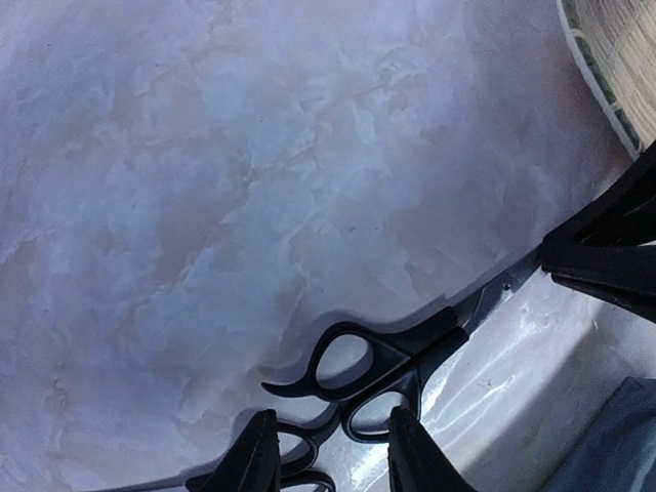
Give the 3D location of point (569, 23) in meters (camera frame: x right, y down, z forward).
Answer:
(0.096, -0.089, 0.102)

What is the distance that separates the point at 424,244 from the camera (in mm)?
133

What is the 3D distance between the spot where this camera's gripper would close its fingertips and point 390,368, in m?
0.043

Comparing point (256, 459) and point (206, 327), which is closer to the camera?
point (256, 459)

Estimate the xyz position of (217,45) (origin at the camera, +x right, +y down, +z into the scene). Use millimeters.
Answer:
(-44, -79, 123)

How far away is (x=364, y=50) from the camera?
0.129 meters

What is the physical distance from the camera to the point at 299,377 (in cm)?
12.9

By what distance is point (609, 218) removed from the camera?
0.107 m

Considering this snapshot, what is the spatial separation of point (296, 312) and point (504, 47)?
0.148 metres

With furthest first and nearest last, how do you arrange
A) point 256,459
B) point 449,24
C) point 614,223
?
1. point 449,24
2. point 614,223
3. point 256,459

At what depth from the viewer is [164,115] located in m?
0.121

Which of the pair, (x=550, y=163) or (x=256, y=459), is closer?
(x=256, y=459)

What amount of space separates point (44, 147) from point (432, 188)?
16.1 centimetres

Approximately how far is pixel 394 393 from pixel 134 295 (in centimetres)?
10.6

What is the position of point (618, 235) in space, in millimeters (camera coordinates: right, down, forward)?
(112, -4, 109)

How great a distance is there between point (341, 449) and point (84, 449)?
4.58 inches

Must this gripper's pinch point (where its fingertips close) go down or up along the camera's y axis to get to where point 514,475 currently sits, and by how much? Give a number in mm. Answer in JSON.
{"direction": "down", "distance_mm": 65}

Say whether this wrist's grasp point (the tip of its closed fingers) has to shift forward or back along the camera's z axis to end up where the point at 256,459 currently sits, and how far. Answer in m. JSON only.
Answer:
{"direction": "back", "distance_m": 0.023}

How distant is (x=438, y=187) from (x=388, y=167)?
0.021 meters

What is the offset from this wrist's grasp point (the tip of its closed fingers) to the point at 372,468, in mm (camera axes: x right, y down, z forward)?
(17, 43, 39)

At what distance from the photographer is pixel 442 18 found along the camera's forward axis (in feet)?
0.435

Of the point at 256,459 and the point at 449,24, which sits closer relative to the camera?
the point at 256,459

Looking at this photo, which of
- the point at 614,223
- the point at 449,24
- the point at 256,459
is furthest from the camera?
the point at 449,24

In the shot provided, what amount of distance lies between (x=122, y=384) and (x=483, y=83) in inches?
7.67

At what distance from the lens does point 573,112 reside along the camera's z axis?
141 mm

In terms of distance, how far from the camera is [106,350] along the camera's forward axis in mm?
121

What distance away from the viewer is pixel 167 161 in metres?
0.122
